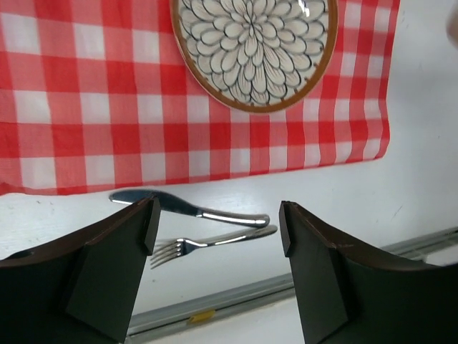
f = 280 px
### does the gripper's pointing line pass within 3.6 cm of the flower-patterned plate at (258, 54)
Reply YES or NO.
NO

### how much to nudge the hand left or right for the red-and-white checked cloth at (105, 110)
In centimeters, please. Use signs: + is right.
-12.4

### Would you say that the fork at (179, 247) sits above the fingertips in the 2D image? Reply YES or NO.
NO

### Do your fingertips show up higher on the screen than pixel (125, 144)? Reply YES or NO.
NO

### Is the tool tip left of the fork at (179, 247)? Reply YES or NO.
NO

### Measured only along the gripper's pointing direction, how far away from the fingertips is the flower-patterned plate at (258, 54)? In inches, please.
9.8

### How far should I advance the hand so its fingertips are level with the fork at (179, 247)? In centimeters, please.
7.9

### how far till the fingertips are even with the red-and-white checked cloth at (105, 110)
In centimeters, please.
15.4

